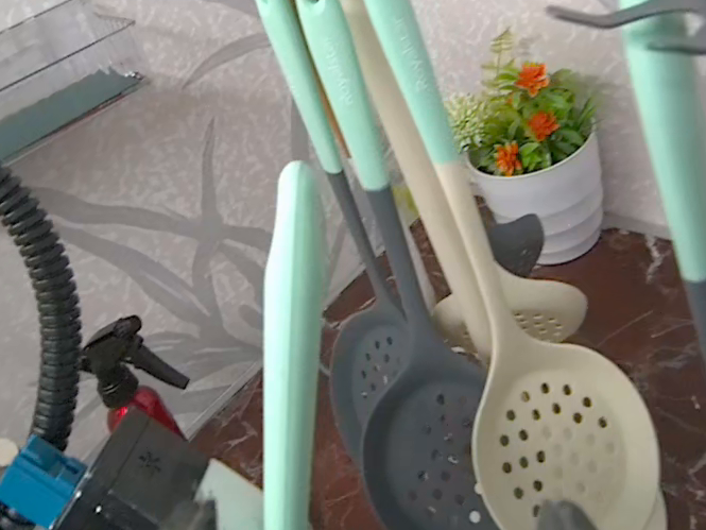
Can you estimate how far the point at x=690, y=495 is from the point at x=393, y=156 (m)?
0.307
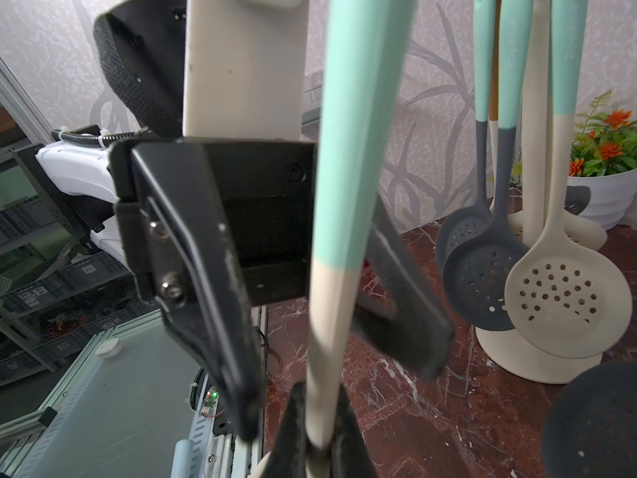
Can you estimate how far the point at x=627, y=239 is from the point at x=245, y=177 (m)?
0.670
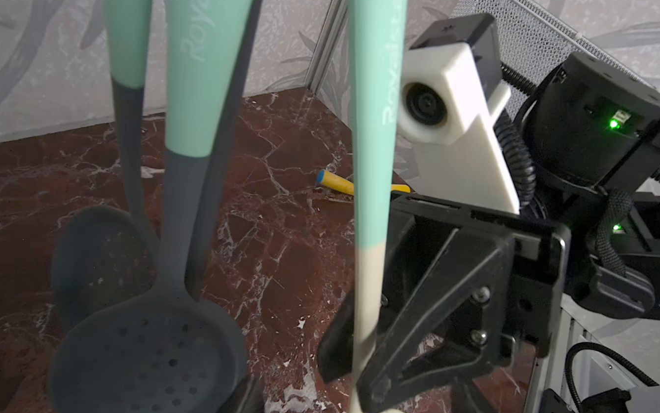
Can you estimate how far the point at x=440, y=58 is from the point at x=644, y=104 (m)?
0.119
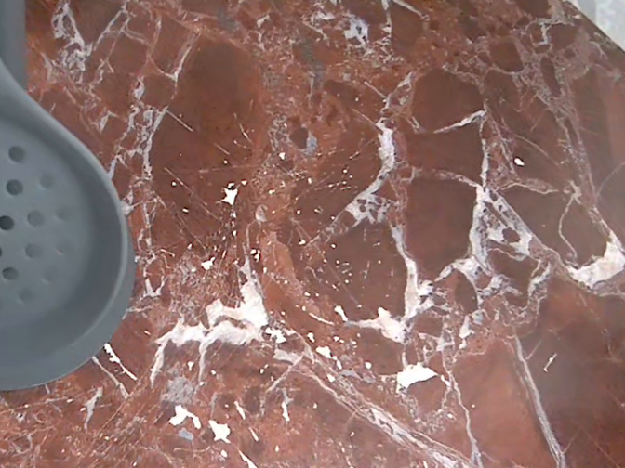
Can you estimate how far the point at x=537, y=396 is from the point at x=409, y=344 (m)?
0.094
